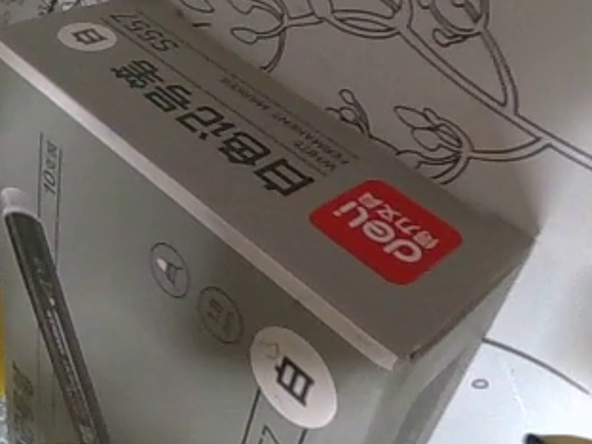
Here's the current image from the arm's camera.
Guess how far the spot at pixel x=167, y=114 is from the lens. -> 10.9 cm
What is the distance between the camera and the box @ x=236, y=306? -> 9.8 cm
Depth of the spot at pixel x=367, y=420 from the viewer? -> 8.8 cm
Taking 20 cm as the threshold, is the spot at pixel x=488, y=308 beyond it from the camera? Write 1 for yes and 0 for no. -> 0
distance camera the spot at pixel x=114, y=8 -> 13.0 cm
